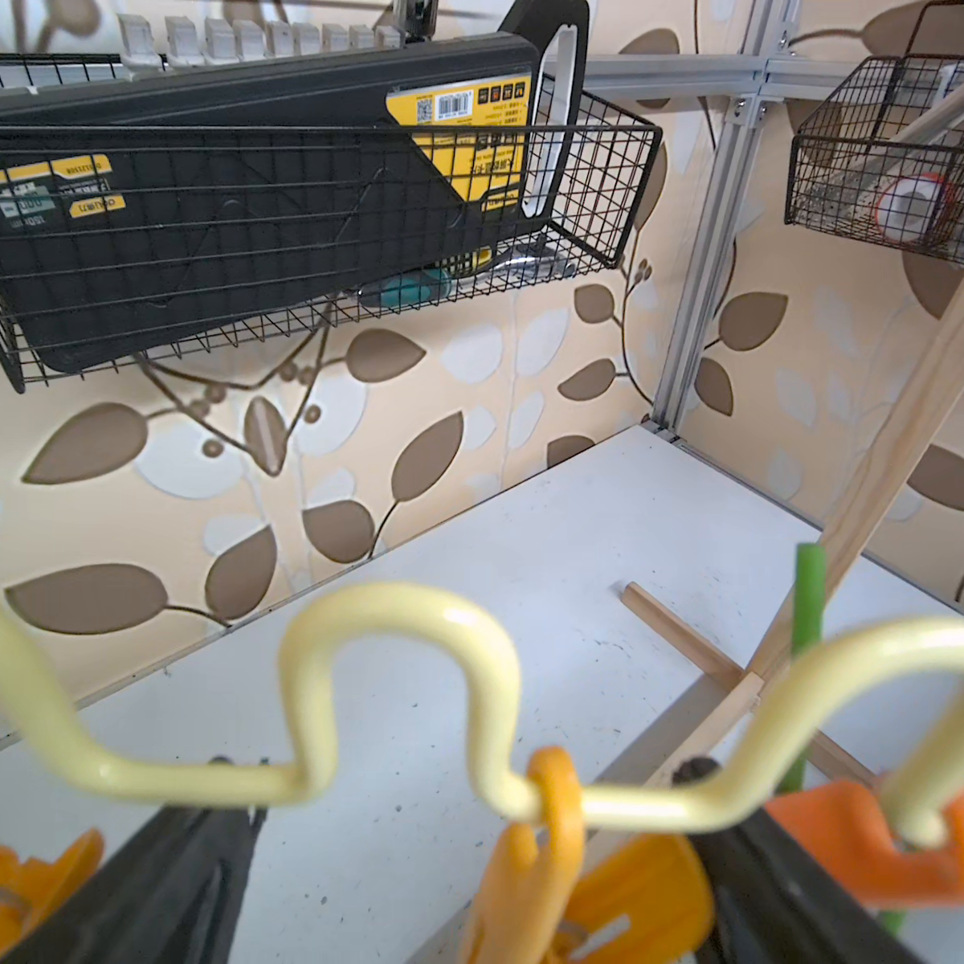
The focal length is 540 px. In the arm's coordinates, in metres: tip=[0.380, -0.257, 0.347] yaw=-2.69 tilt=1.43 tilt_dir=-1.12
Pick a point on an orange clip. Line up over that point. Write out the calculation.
Orange clip: pixel (539, 859)
Going straight down, the gripper lands: below the image
Error right in the image: about 0.009 m
Error up in the image: about -0.020 m, ignoring height (the point only appears above the landing spot because of the viewpoint)
Image right, in the arm's axes = (cos(yaw), sin(yaw)) = (cos(-2.69), sin(-2.69)) = (-0.900, -0.436)
Image up, in the arm's axes = (-sin(yaw), cos(yaw)) = (0.436, -0.900)
Move = error right * image right + error up * image up = 0.009 * (-0.900, -0.436) + (-0.020) * (0.436, -0.900) = (-0.017, 0.014) m
New position = tip + move = (0.380, -0.257) + (-0.017, 0.014) = (0.363, -0.243) m
Distance to move = sqrt((-0.017)^2 + 0.014^2) = 0.022 m
Already lined up (within 0.02 m)? 0.022 >= 0.02, so no
